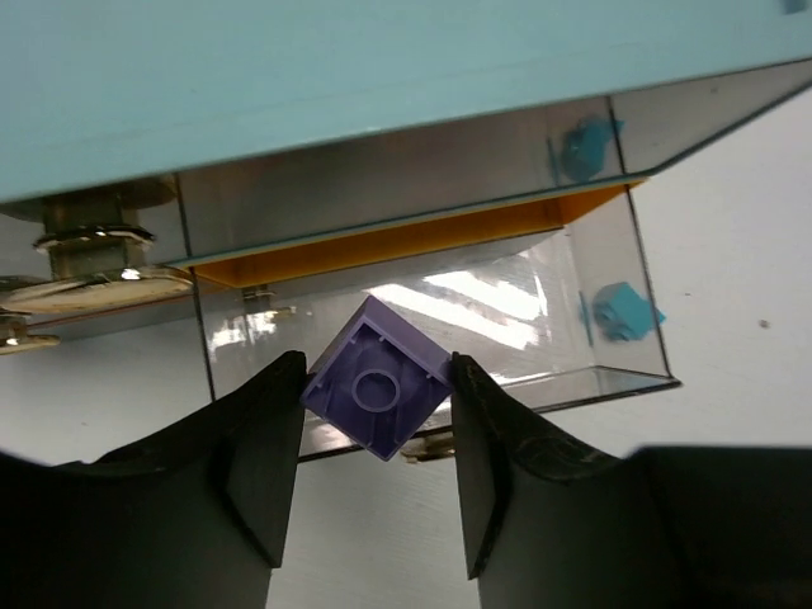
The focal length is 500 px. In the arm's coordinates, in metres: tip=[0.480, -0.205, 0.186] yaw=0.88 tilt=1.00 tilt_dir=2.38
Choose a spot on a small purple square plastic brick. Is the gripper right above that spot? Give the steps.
Small purple square plastic brick: pixel (378, 391)
Where the gripper would land: (378, 365)
Offset right in the image ≈ -0.001 m
Offset up in the image ≈ -0.007 m
Image right, in the arm's axes = (cos(yaw), sin(yaw)) = (cos(0.88), sin(0.88)) = (0.637, 0.771)
Image up, in the arm's axes = (-sin(yaw), cos(yaw)) = (-0.771, 0.637)
Move = offset right * image right + offset up * image up = -0.001 * (0.637, 0.771) + (-0.007) * (-0.771, 0.637) = (0.005, -0.005) m
New position = tip + move = (0.480, -0.205) + (0.005, -0.005) = (0.485, -0.210) m
Length of the move = sqrt(0.005^2 + (-0.005)^2) = 0.007 m
Lined up (within 0.02 m)? 0.007 < 0.02, so yes
